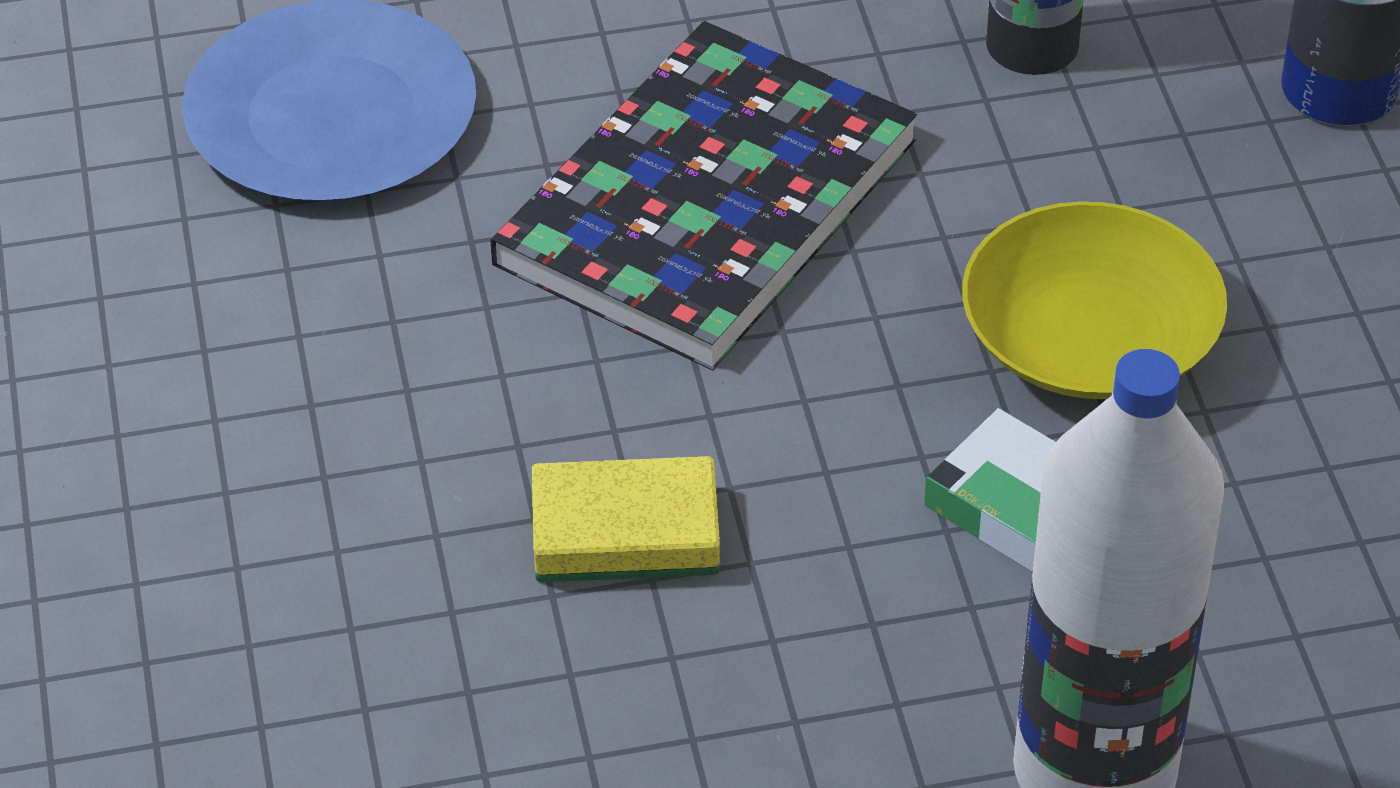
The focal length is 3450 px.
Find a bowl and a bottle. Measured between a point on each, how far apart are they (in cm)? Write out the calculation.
Bowl: at (1091, 294), depth ≈ 207.9 cm
Bottle: at (1118, 589), depth ≈ 167.3 cm
Offset across the image ≈ 15.8 cm
Depth offset = 207.9 − 167.3 = 40.6 cm
Straight-line distance = √(offset across the image² + depth offset²) = √(15.8² + 40.6²) = 43.6 cm
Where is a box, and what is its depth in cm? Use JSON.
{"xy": [994, 485], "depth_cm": 195.0}
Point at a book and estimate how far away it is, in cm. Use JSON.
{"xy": [705, 193], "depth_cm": 211.2}
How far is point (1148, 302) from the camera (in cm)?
207.3
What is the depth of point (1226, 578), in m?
1.94
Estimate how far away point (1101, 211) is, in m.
2.08
